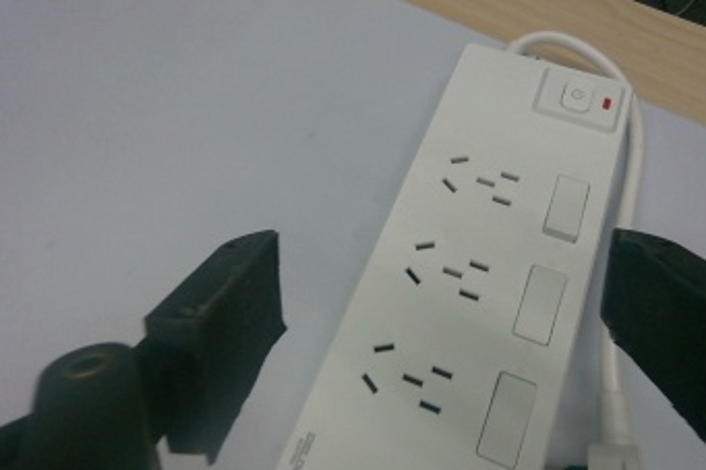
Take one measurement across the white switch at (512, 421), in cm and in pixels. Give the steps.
Actual size ≈ 1.4 cm
Edges: (487, 414), (527, 426)
Size in the image = √((527 − 487)² + (426 − 414)²) = 42 px
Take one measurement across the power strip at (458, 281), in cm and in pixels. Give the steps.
Actual size ≈ 8.4 cm
Edges: (370, 259), (581, 313)
Size in the image = √((581 − 370)² + (313 − 259)²) = 218 px
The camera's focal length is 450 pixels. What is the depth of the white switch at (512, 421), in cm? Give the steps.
Depth = focal length × actual size / size in the image = 450 × 1.4 / 42 = 15.0 cm
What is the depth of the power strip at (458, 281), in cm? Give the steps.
Depth = focal length × actual size / size in the image = 450 × 8.4 / 218 = 17.3 cm
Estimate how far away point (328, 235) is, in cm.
21.6
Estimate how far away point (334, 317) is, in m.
0.199
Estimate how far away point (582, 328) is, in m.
0.186
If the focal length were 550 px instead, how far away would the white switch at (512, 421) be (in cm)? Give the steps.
Depth = focal length × actual size / size in the image = 550 × 1.4 / 42 = 18.3 cm
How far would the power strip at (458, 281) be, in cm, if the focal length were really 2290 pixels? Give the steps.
Depth = focal length × actual size / size in the image = 2290 × 8.4 / 218 = 88.2 cm
